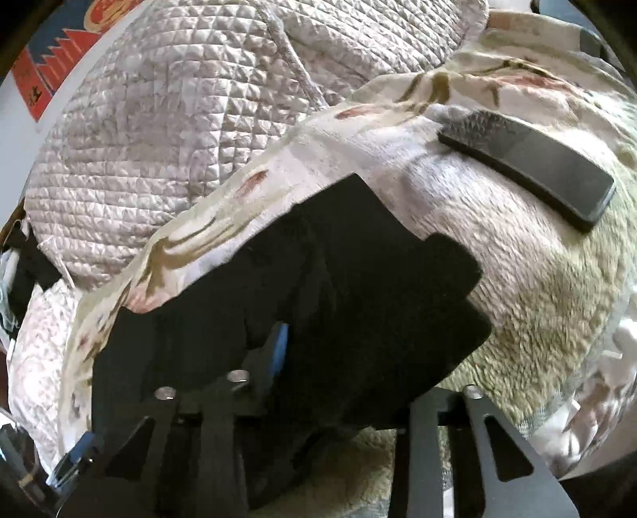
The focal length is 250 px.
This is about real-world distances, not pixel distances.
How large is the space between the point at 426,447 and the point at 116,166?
2.076 ft

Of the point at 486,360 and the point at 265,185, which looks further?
the point at 265,185

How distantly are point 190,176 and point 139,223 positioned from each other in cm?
16.5

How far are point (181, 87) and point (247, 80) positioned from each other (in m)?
0.126

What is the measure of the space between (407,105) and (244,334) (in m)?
0.338

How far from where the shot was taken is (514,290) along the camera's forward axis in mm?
92

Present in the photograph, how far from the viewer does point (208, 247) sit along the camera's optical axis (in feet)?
0.913

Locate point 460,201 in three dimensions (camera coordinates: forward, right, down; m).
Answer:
(0.133, 0.092, -0.042)

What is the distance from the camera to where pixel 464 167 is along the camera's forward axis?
5.84 inches

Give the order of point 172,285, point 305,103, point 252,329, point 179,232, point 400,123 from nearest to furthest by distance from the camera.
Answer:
1. point 252,329
2. point 400,123
3. point 172,285
4. point 179,232
5. point 305,103

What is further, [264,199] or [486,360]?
[264,199]

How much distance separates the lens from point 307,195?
0.243 meters

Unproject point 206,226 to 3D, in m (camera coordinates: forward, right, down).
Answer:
(0.333, -0.161, -0.061)

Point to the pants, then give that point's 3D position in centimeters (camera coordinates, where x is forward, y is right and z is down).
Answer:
(318,287), at (13.0, 0.1, 1.1)

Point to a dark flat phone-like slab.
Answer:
(529, 167)

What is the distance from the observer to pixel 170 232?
0.383 meters

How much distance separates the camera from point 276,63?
1.101 feet

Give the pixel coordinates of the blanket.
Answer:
[537,299]

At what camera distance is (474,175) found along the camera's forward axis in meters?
0.139

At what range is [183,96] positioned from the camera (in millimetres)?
316
